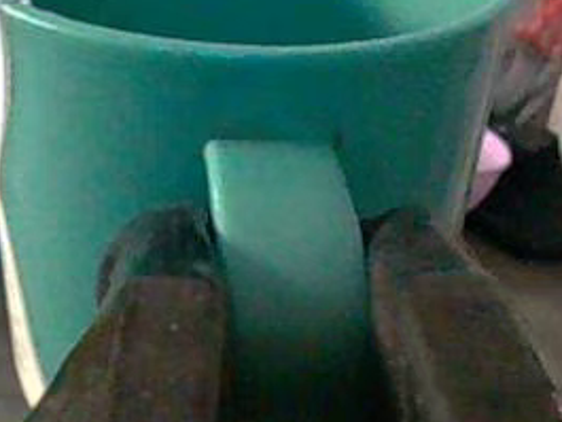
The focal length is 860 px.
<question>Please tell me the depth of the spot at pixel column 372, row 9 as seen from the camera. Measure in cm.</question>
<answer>16.8</answer>
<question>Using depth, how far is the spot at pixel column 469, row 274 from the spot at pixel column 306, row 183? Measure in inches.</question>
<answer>0.8</answer>
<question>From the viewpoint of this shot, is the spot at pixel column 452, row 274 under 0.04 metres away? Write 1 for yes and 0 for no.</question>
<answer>0</answer>
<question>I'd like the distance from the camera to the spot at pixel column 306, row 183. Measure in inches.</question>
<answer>3.6</answer>
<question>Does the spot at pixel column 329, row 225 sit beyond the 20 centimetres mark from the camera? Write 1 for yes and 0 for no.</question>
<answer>0</answer>
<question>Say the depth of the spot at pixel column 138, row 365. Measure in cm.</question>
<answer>6.5</answer>
